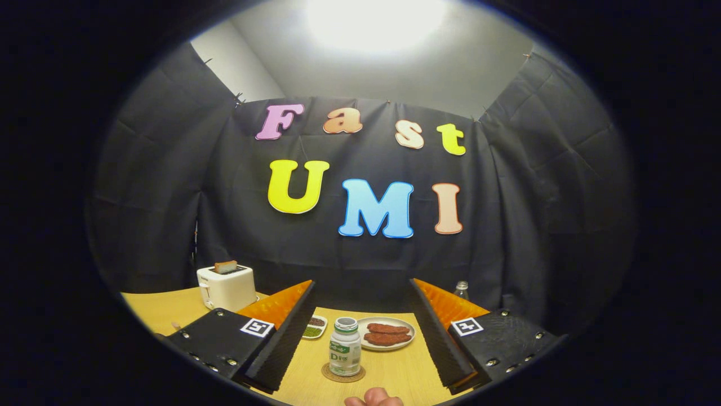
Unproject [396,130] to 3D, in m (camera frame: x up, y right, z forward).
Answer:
(0.504, 0.172, 0.918)

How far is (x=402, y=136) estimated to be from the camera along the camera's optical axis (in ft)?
2.990

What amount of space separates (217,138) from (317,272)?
4.254 ft

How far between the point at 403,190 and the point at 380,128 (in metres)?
0.422

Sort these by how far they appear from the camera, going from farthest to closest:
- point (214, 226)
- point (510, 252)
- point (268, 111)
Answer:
point (268, 111) → point (214, 226) → point (510, 252)

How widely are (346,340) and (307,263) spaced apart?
594 millimetres

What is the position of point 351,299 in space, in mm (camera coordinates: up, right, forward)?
(-454, -59, 737)

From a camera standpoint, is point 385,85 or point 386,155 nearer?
point 386,155

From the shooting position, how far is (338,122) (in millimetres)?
935

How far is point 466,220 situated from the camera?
2.682 ft

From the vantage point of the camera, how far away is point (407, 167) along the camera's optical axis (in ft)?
2.858

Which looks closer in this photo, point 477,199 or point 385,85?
point 477,199

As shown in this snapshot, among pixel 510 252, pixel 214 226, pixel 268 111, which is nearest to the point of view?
pixel 510 252

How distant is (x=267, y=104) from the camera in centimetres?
101.4

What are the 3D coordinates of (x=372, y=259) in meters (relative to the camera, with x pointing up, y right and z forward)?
(-0.242, 0.031, 0.777)

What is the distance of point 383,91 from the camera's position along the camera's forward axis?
1.065 metres

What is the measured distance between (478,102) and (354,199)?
1.384 meters

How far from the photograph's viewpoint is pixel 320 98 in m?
0.989

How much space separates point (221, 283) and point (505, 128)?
1.510m

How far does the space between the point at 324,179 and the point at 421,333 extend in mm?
829

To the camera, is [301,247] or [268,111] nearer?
[301,247]

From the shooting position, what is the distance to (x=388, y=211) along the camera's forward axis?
0.815 metres

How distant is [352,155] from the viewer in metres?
0.876
